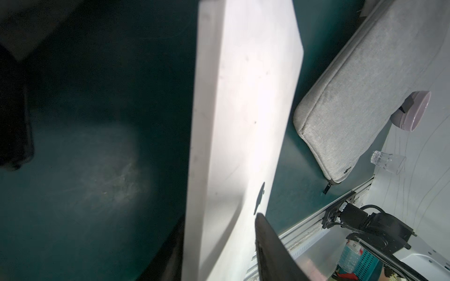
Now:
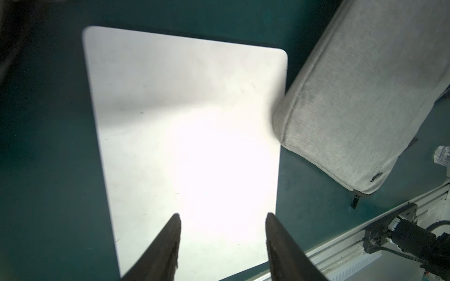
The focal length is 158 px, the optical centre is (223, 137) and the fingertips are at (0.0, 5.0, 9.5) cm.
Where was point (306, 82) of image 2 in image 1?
[329, 83]
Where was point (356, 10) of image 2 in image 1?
[373, 34]
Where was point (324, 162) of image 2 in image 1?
[322, 152]
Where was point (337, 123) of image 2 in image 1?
[340, 122]
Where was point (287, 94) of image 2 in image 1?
[310, 90]
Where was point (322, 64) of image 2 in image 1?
[343, 71]
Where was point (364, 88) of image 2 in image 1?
[362, 98]
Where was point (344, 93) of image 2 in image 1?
[351, 98]
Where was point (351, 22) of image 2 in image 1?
[369, 42]
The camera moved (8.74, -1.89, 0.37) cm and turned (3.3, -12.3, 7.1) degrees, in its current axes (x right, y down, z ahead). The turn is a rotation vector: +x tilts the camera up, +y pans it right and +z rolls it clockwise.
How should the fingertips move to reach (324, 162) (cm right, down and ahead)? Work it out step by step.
Same point in image 1: (322, 152)
Lens distortion: small
Without the rotation = (322, 152) rotated by (-3.3, 12.3, -7.1) degrees = (380, 148)
Shift in x = 380 − 324 = 56 px
Pixels from centre = 380 − 223 = 157 px
Depth = (focal length × move right − pixels from centre × move ahead) ÷ shift = (158 × 8.74 − 157 × 0.37) ÷ 56 = (1380.92 − 58.09) ÷ 56 = 1322.83 ÷ 56 = 23.6 cm
Right of the camera ≈ 15.1 cm
Down from the camera ≈ 3.5 cm
Offset = (right, down, depth) − fingertips = (15.1, 3.5, 23.6) − (0.0, 5.0, 9.5) = (15.1, -1.5, 14.1) cm
Would the fingertips close on that exact spot? no
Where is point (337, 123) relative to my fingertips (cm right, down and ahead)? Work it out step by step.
Same point in image 1: (340, 122)
Lens distortion: small
Without the rotation = (340, 122) rotated by (-3.3, 12.3, -7.1) degrees = (399, 109)
Shift in x = 399 − 337 = 62 px
Pixels from centre = 399 − 223 = 176 px
Depth = (focal length × move right − pixels from centre × move ahead) ÷ shift = (158 × 8.74 − 176 × 0.37) ÷ 62 = (1380.92 − 65.12) ÷ 62 = 1315.8 ÷ 62 = 21.2 cm
Right of the camera ≈ 15.5 cm
Down from the camera ≈ -1.7 cm
Offset = (right, down, depth) − fingertips = (15.5, -1.7, 21.2) − (0.0, 5.0, 9.5) = (15.5, -6.7, 11.7) cm
Would the fingertips close on that exact spot? no
